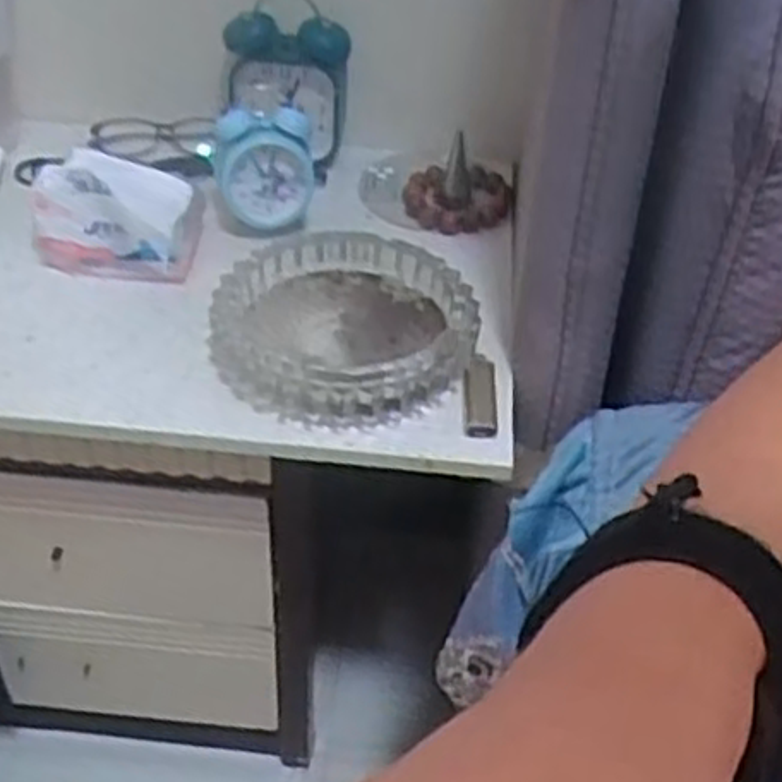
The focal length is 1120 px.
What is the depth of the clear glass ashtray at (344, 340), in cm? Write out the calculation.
Endpoints: (208, 328), (480, 328)
Actual size ~ 19.7 cm
Size in the image = 480 - 208 = 272 px
Distance from the camera = focal length * actual size / size in the image = 1120 * 19.7 / 272 = 81.1 cm
